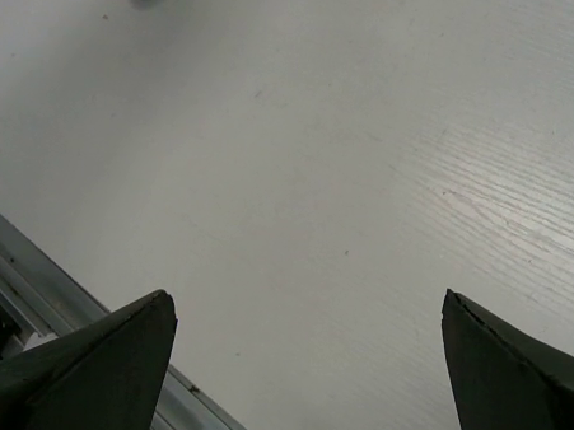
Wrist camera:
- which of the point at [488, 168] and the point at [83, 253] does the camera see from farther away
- The point at [83, 253] lies farther out.
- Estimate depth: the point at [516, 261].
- Close to 27.5 cm.
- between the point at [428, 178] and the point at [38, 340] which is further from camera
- The point at [38, 340] is farther.
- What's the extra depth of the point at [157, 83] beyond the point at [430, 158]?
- The point at [157, 83] is farther by 12.4 cm.
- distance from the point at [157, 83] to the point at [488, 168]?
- Somewhere around 28.3 cm.
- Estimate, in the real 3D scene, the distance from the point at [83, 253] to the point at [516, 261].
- My estimate is 33.6 cm.
